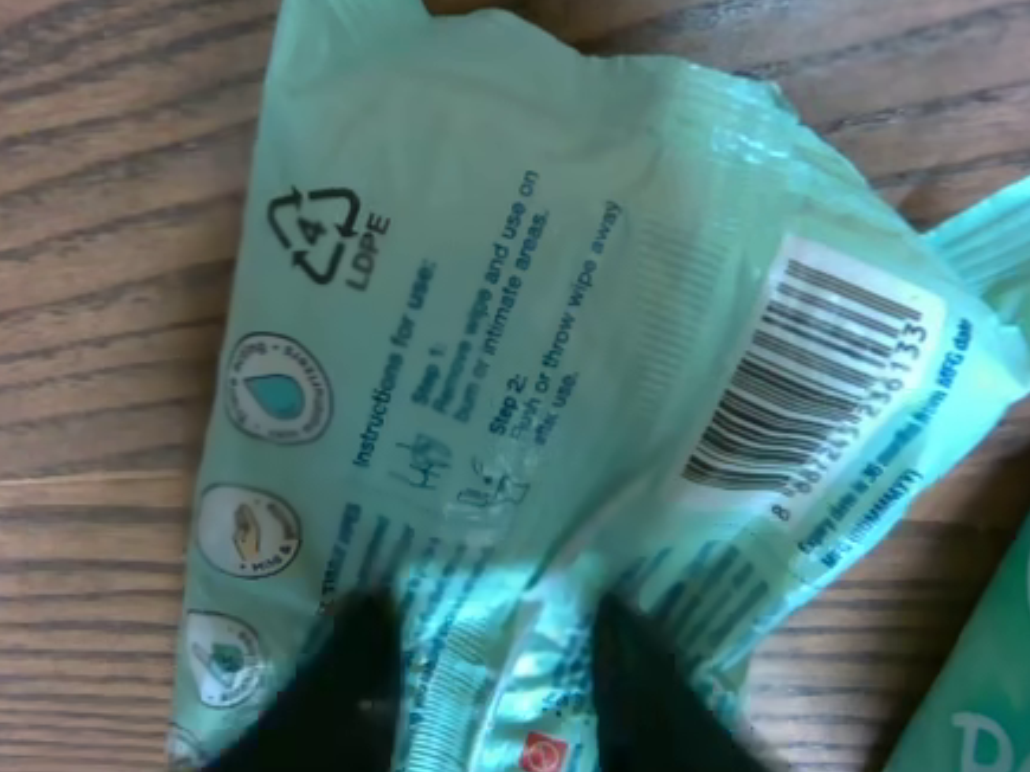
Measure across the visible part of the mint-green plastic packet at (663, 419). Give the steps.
Real size: about 7.5 cm
Edges: (224, 344), (948, 469)
Size in pixels = sqrt((948 - 224)^2 + (469 - 344)^2) = 735 px
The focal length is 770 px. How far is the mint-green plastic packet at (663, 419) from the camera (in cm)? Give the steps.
Depth = focal length * real size / size in pixels = 770 * 7.5 / 735 = 7.9 cm
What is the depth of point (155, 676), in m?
0.13
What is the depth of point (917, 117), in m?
0.08
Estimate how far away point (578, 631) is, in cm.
8.9
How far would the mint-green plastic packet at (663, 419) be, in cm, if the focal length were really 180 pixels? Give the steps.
Depth = focal length * real size / size in pixels = 180 * 7.5 / 735 = 1.8 cm
